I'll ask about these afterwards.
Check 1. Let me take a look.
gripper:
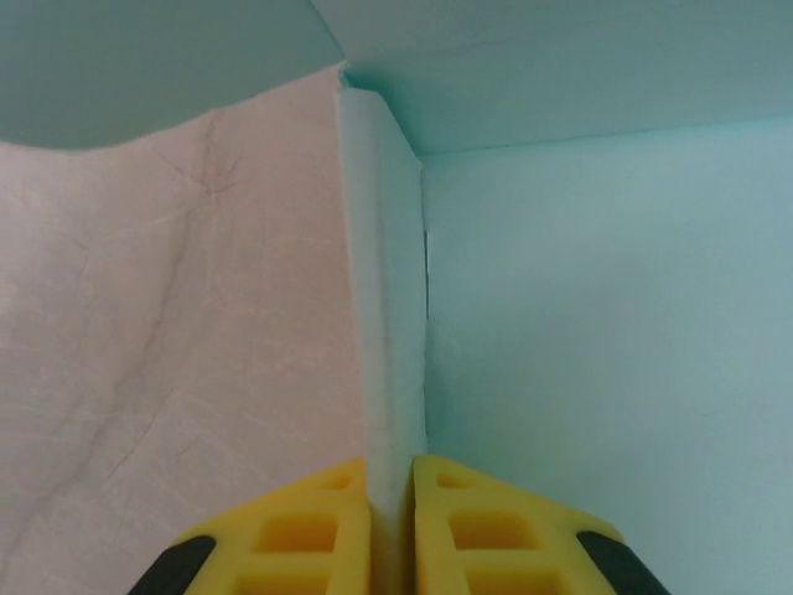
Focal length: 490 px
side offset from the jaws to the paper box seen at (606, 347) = 42 mm right.
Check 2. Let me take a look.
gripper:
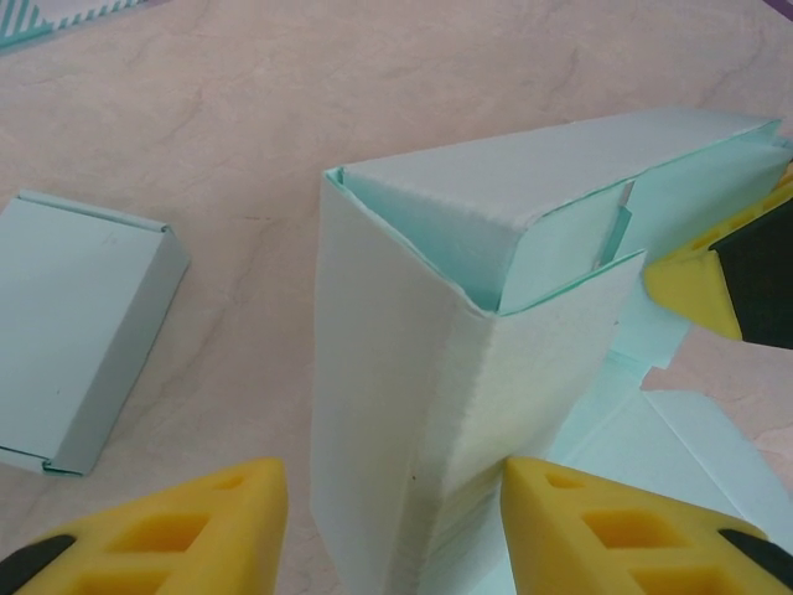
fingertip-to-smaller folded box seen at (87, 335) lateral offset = 172 mm left.
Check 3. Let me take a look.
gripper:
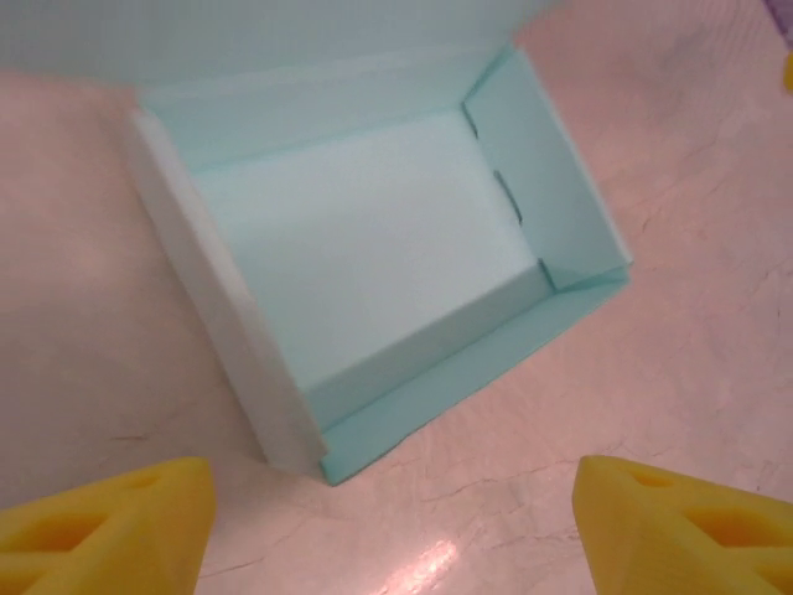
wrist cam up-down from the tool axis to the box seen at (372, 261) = 3 mm up.
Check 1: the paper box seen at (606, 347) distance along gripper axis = 14 mm.
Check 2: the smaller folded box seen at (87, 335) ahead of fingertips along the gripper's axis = 170 mm.
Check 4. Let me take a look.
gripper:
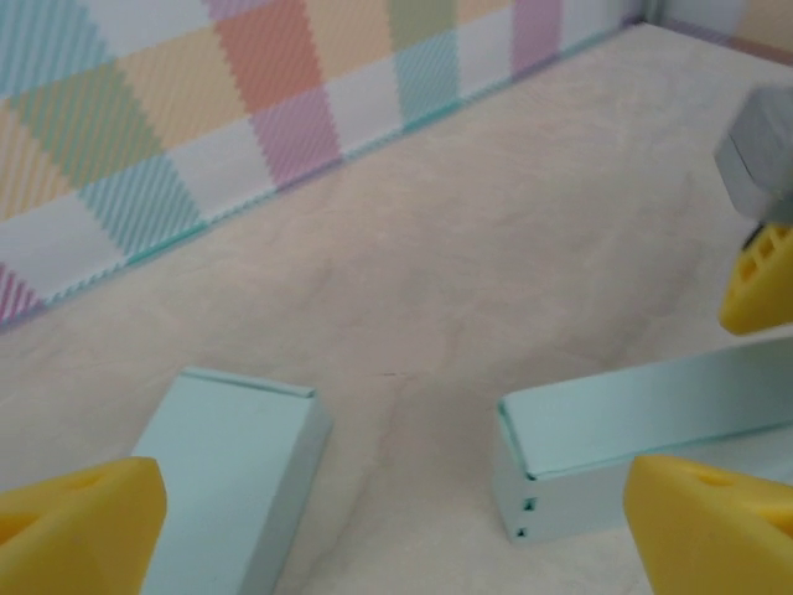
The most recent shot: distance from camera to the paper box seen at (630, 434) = 208 mm.
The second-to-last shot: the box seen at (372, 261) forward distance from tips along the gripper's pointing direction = 108 mm.
